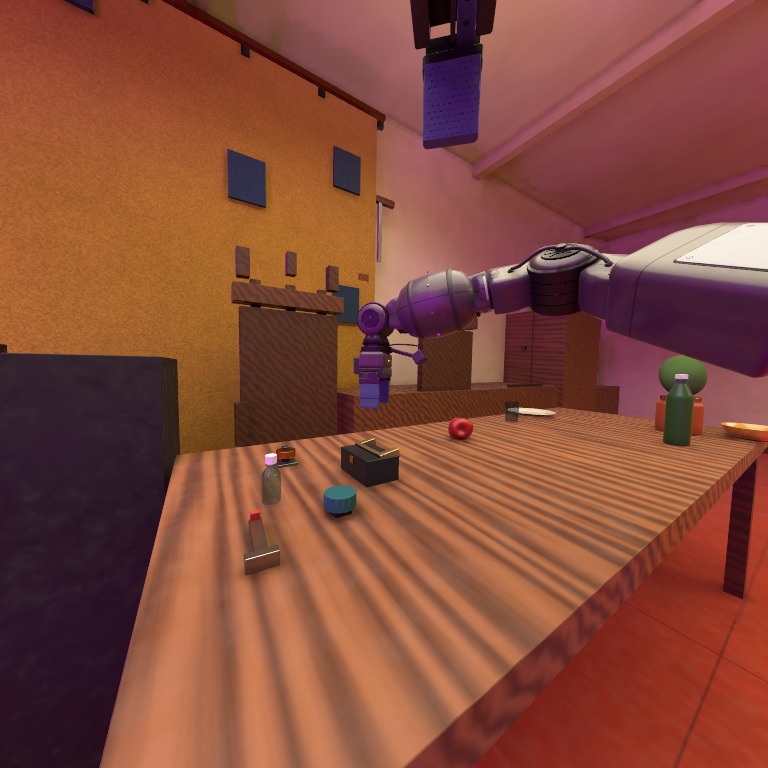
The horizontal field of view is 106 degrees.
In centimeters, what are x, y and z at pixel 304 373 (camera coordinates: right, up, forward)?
(-44.5, 5.9, 161.8)

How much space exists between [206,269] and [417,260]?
1856 mm

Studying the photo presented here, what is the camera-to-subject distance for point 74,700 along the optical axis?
0.699 meters

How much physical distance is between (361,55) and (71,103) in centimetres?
180.6

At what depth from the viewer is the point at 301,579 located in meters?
0.371

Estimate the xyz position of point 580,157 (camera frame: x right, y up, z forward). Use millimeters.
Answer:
(2066, 2381, 3037)

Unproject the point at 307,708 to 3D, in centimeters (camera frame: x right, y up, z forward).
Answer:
(-6.1, -26.0, 23.2)

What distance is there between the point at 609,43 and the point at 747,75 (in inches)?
47.54

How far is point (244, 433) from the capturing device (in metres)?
1.453

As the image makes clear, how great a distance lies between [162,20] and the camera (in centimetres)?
159.5

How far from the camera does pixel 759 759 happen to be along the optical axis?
772 millimetres

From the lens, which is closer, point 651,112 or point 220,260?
point 220,260

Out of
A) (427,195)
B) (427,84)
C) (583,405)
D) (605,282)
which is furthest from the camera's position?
(583,405)

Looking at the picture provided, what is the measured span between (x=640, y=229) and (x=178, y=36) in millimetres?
6019

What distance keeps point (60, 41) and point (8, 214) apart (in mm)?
890

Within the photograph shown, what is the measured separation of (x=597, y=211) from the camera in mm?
4074

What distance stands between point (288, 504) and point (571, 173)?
174.86 inches

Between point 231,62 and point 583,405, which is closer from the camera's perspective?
point 231,62

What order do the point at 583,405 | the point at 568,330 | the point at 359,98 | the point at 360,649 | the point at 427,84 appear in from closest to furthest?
the point at 427,84
the point at 360,649
the point at 359,98
the point at 568,330
the point at 583,405

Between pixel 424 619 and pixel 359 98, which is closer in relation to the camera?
pixel 424 619

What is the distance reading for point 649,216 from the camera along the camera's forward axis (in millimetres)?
3940

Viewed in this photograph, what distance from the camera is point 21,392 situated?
2.043 feet

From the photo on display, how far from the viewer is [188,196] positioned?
1.705 metres
